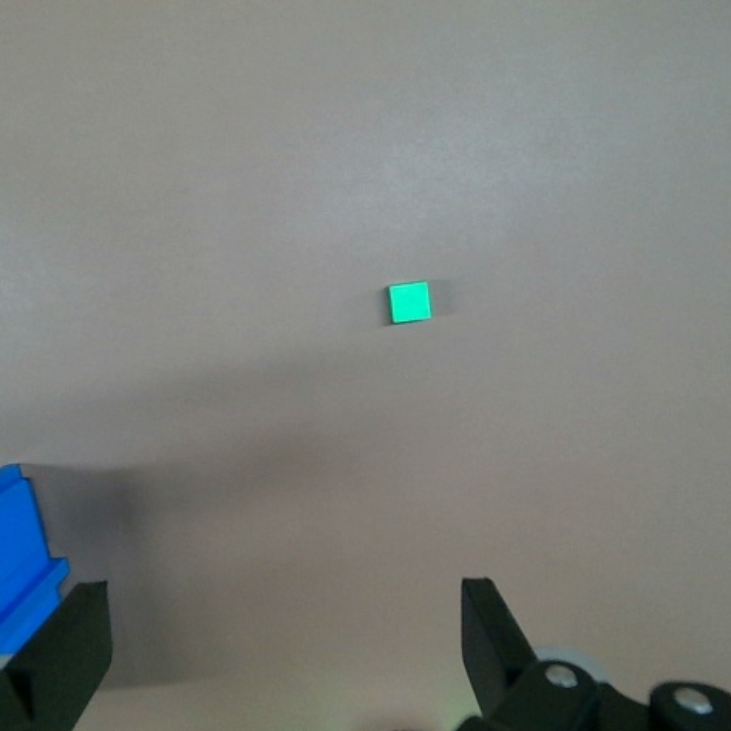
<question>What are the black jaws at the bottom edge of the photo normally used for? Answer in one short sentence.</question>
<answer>They are used for gripping and picking up objects.</answer>
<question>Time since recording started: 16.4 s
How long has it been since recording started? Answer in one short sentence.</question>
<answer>It has been 16.4 seconds since recording started.</answer>
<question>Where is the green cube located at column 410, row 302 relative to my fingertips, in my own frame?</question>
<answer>3.7 inches to the right, 3.1 inches up, 16.2 inches forward.</answer>
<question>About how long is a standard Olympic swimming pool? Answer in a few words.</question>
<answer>50 metres long</answer>
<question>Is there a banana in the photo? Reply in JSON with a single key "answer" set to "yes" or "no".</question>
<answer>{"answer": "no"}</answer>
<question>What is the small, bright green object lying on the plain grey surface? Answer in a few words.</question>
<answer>A small cube</answer>
